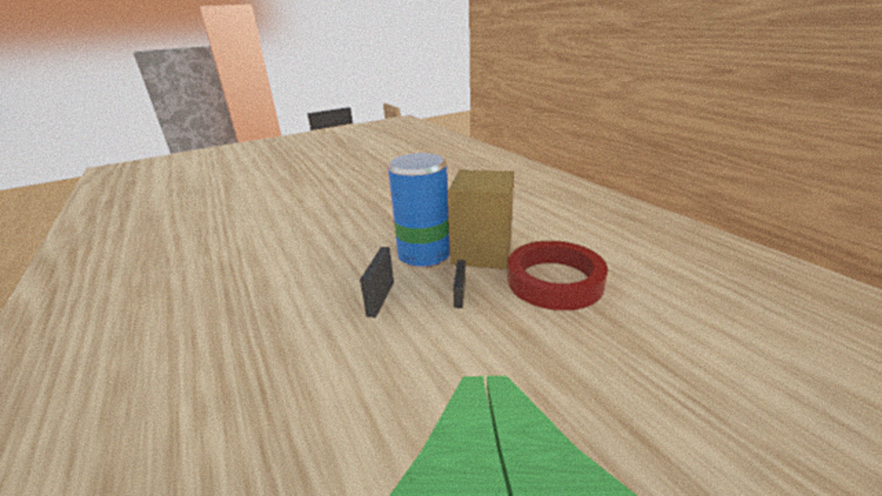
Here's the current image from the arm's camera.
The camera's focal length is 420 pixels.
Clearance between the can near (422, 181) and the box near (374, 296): 3.3 cm
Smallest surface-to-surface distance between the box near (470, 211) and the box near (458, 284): 2.5 cm
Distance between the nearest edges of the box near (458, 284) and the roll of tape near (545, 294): 4.6 cm
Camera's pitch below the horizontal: 29°
